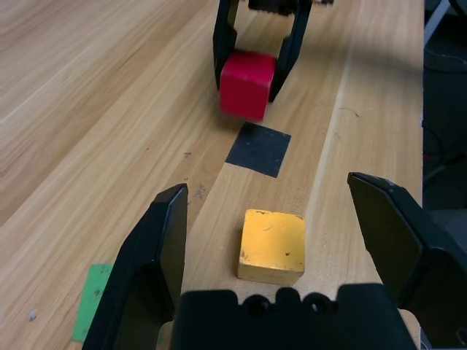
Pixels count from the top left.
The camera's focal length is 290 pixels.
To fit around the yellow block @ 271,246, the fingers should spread 4.0 cm.
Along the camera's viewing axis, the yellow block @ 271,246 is 17.9 cm out.
